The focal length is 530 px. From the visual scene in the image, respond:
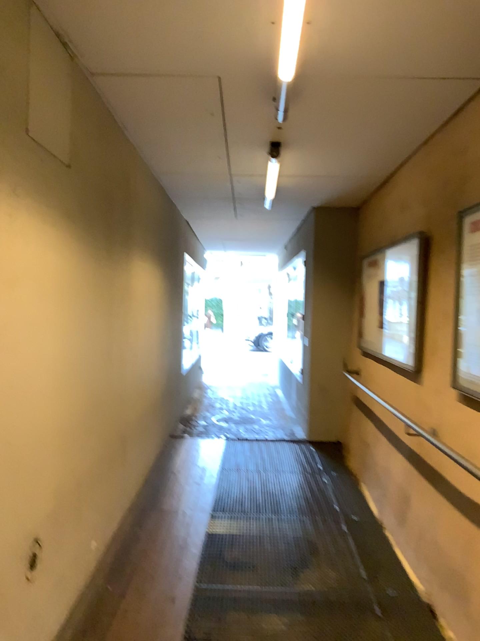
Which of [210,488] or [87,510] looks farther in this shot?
[210,488]

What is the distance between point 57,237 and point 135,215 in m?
1.63

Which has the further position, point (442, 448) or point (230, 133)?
point (230, 133)

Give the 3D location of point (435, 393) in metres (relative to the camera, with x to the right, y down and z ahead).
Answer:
(1.10, 0.42, 3.04)

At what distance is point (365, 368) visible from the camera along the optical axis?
15.9 feet

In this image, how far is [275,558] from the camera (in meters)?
3.18

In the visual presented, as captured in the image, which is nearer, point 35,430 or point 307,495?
point 35,430

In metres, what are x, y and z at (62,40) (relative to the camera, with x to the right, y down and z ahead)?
(-0.74, -1.15, 2.21)

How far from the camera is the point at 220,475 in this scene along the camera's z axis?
15.1ft

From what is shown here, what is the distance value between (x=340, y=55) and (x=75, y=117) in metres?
1.21

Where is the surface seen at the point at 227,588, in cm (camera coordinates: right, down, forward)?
(-7, 143, 283)

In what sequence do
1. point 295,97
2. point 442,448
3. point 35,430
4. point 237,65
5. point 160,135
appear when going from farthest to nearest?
point 160,135, point 442,448, point 295,97, point 237,65, point 35,430

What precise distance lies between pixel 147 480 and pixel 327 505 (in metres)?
1.49

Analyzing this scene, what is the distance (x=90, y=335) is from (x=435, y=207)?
7.01 feet

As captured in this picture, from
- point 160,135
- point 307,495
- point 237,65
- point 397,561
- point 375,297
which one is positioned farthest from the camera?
point 375,297

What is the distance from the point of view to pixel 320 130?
318cm

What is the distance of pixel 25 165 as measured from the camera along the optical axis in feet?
6.33

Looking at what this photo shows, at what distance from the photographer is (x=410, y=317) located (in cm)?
353

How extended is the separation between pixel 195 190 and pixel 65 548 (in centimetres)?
341

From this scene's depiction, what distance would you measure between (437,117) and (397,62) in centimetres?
83

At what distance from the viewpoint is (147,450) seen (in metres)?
4.58

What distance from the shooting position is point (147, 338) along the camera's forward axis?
4523 millimetres

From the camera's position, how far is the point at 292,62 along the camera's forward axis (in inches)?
88.2
